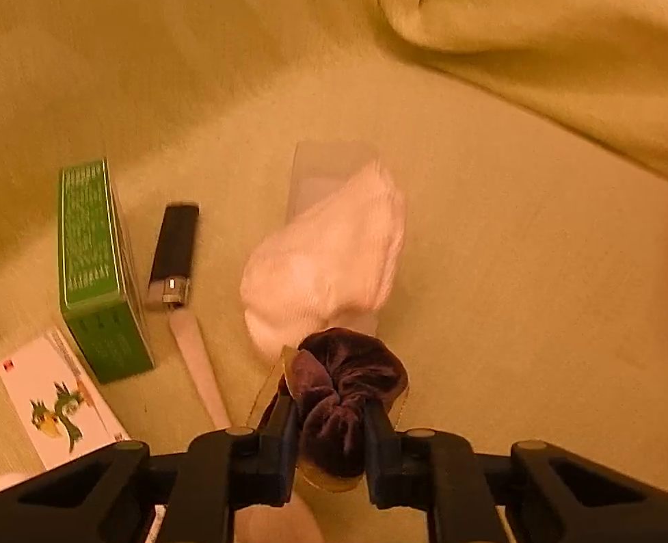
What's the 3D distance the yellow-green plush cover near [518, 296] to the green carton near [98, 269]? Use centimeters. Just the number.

22.6

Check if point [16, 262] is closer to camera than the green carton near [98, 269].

no

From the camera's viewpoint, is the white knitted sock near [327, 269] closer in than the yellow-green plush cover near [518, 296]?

yes

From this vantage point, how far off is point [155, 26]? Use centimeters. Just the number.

31.5

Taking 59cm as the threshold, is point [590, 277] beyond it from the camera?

no

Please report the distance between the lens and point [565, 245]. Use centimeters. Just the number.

32.1

